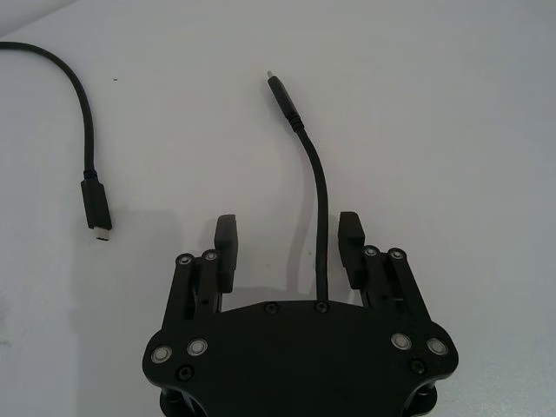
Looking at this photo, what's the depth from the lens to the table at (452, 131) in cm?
~19.1 centimetres
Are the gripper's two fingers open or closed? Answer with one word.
Open
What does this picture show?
A black two-fingered gripper is over a plain white surface, with two black cables lying on it.
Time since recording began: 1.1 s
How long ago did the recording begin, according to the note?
The recording began 1.1 s ago.
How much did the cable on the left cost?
The photo can't show what the cable cost.
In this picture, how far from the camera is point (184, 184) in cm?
~18.3 centimetres
